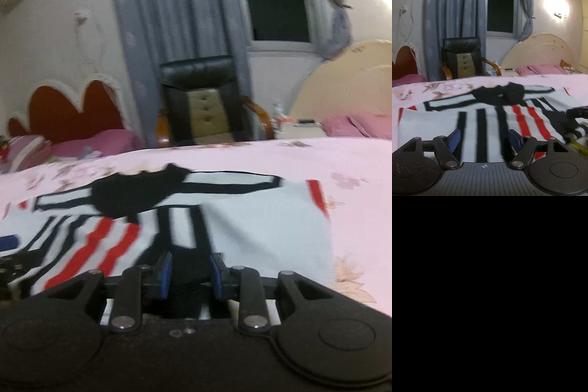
Query: Does the camera see the striped sweater near 469,120 at a greater distance than the spot at 502,36? Return a boolean.
Result: false
Query: How far apart, point to point, are the spot at 420,32 and the spot at 452,62? In mm, please.
Result: approx. 694 millimeters
Query: the depth at the spot at 420,32? In mm, please.
Result: approx. 1088 millimeters
Query: So how far away from us is the spot at 413,51 in this picture? In mm, please.
Result: approx. 1136 millimeters
Query: Tell me if the spot at 452,62 is nearer to the camera than 570 millimeters. Return a boolean.
Result: false
Query: Can you tell how far the spot at 572,47 is from the camera? In mm, please.
Result: approx. 1823 millimeters
Query: What depth would a depth sensor at the camera report for the spot at 414,56? In mm, please.
Result: approx. 1169 millimeters
Query: Q: distance between the spot at 502,36 and the striped sweater near 469,120? In mm, please.
Result: approx. 1652 millimeters
